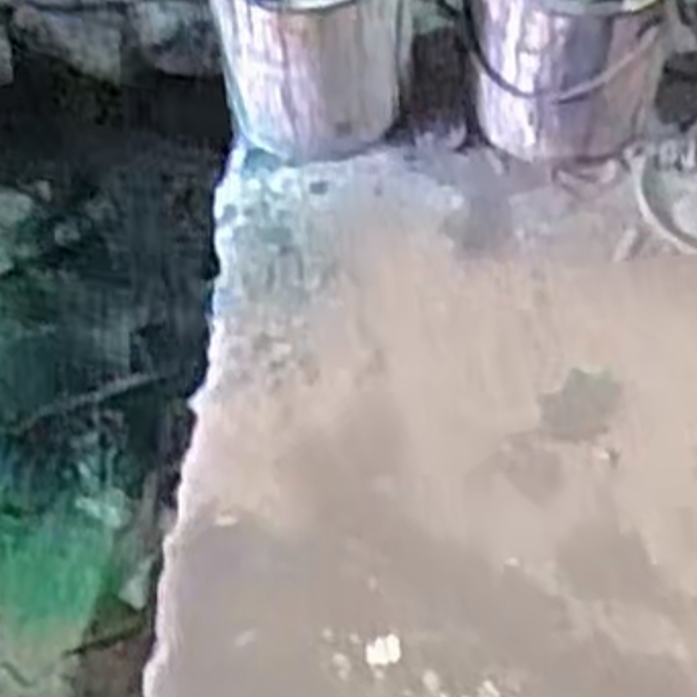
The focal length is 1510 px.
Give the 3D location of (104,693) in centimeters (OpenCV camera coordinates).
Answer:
(-21.0, 29.7, 133.8)

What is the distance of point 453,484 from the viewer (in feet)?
3.728

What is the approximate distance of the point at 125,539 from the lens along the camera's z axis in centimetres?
140.9

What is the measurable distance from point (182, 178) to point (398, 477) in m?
0.587

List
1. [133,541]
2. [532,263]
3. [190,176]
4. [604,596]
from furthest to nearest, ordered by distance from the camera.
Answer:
[190,176]
[133,541]
[532,263]
[604,596]

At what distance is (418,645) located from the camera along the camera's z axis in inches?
42.63

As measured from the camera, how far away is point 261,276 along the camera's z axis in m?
1.252

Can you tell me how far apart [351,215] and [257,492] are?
0.265m

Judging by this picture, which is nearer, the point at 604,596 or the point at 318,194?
the point at 604,596

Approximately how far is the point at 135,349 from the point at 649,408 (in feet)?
1.781

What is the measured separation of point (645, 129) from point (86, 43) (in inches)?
21.57

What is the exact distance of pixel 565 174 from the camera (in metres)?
1.286

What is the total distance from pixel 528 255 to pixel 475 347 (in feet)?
0.335

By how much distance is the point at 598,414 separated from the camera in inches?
46.62

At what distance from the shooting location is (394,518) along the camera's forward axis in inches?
44.09

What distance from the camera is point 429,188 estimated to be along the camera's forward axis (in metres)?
1.306

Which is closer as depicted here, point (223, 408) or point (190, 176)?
point (223, 408)

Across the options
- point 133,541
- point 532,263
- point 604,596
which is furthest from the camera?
point 133,541

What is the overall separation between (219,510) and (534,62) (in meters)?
0.428

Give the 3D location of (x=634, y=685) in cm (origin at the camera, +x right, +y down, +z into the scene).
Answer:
(20.0, 23.4, 107.7)

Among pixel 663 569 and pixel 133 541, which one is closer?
pixel 663 569

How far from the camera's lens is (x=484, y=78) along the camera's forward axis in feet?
4.009

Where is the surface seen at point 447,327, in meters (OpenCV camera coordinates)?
(0.080, -0.018, 1.219)
